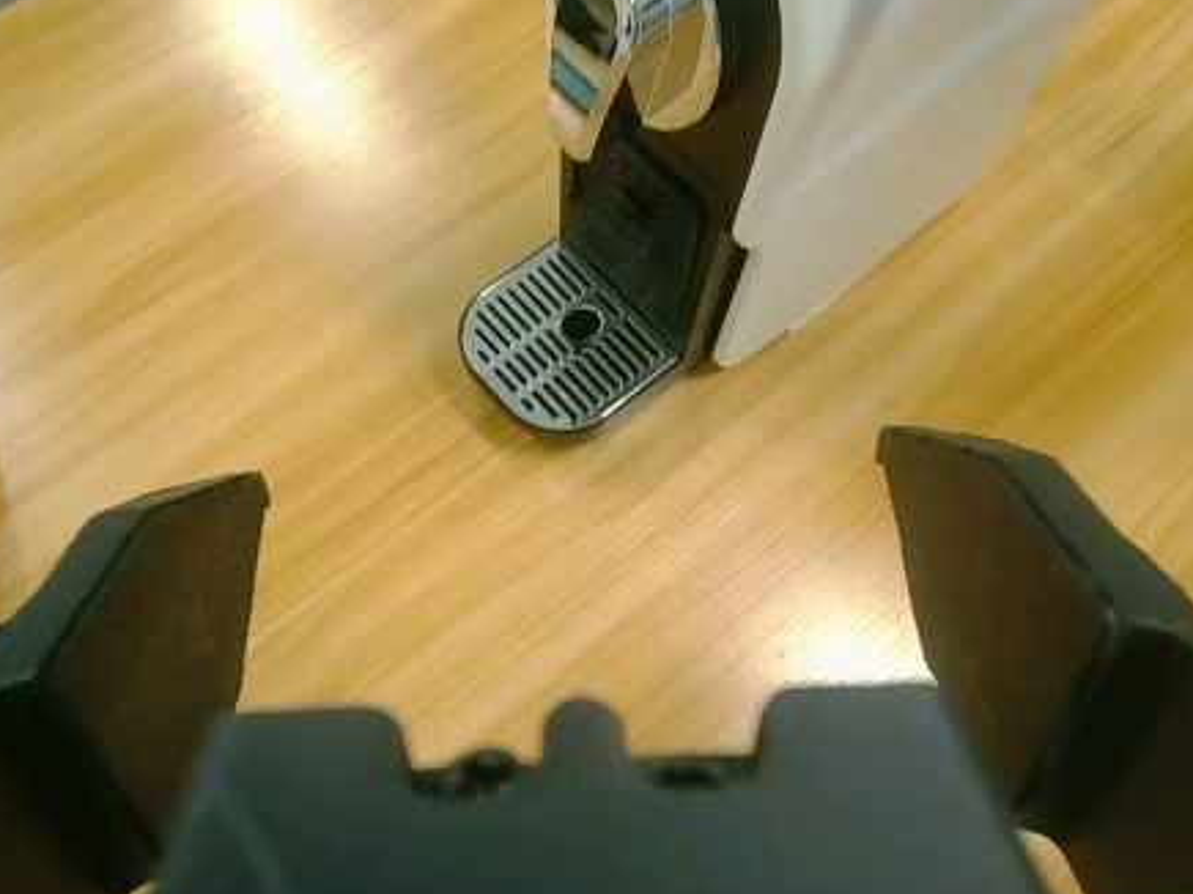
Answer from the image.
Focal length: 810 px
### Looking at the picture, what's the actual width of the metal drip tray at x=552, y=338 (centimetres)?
roughly 8.4 centimetres

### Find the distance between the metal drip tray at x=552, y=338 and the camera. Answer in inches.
roughly 14.3 inches

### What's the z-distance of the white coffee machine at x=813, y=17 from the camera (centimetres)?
roughly 20.2 centimetres

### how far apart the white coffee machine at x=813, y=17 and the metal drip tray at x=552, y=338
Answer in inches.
roughly 7.0 inches

